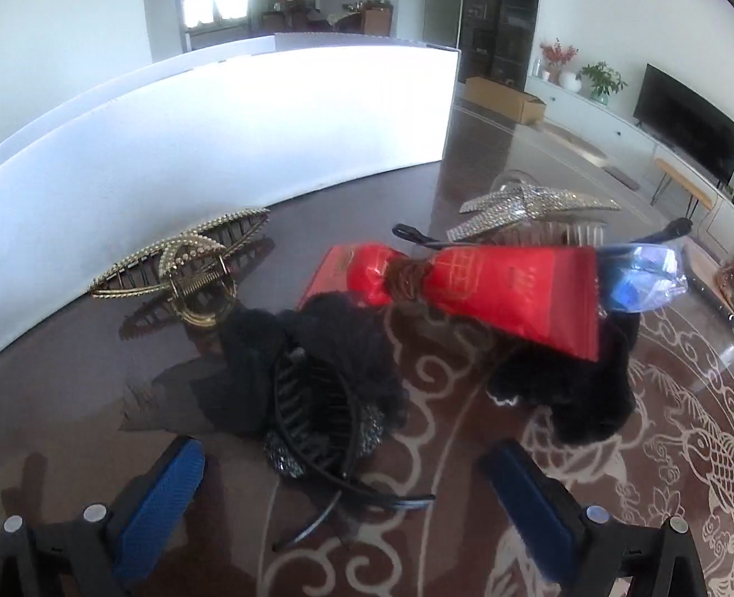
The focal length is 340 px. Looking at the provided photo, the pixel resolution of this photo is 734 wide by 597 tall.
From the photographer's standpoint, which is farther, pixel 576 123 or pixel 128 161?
pixel 576 123

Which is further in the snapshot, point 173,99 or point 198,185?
point 198,185

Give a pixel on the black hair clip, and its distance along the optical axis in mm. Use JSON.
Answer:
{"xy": [322, 416], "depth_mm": 96}

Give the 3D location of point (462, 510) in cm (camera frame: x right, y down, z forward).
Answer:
(3.4, 7.0, 9.6)

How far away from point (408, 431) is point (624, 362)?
81mm

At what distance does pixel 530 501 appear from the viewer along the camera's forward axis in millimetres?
73

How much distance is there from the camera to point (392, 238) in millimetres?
192

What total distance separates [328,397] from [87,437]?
0.362 ft

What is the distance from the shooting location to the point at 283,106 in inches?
6.59

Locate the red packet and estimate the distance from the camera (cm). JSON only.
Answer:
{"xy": [471, 294], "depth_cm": 10.9}

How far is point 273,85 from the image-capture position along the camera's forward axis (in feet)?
0.508

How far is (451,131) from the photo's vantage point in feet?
1.113

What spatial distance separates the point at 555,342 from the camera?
0.095 meters

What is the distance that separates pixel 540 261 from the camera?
0.105 meters

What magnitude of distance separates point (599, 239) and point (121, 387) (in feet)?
0.766

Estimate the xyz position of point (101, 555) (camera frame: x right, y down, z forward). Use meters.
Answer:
(-0.053, 0.050, 0.037)

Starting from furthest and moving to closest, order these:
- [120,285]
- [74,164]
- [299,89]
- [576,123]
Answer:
[576,123] → [299,89] → [120,285] → [74,164]

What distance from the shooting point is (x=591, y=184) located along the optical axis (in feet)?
0.978

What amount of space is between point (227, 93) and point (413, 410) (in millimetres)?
174
